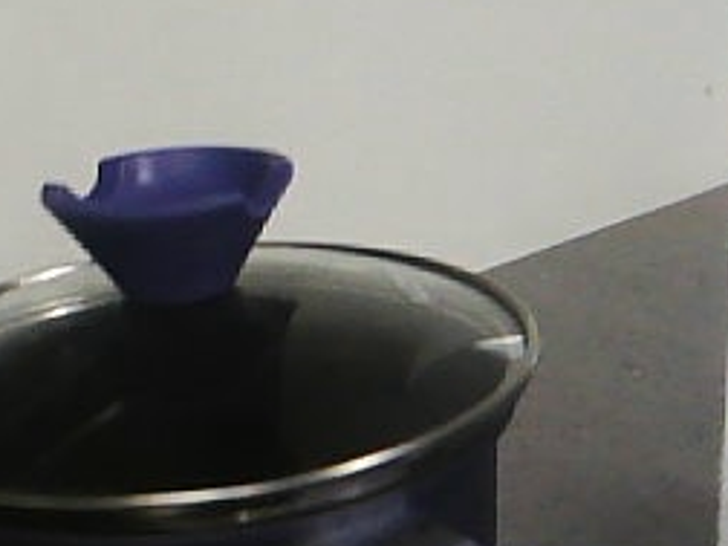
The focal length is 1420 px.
[request] Find the true width of the lid knob @ column 169, row 218. Give it in metres. Reply in plain English.
[reply] The span of the lid knob @ column 169, row 218 from edge to edge is 0.046 metres.
[request] how far away is the lid knob @ column 169, row 218 from the camera in this shot
Give it in metres. Reply in plain English.
[reply] Looking through the camera, the lid knob @ column 169, row 218 is about 0.311 metres away.
